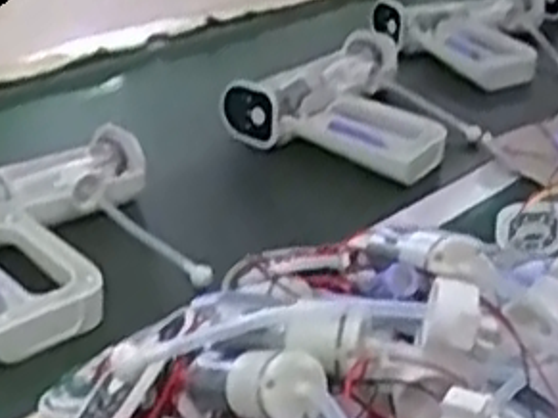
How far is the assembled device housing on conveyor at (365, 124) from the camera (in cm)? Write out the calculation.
Opposite edges: (243, 80), (488, 140)
Real size ≈ 22.2 cm
Apparent size = √((488 - 243)² + (140 - 80)²) = 252 px
Focal length ≈ 1120 px
Depth = focal length × real size / apparent size = 1120 × 22.2 / 252 = 98.7 cm
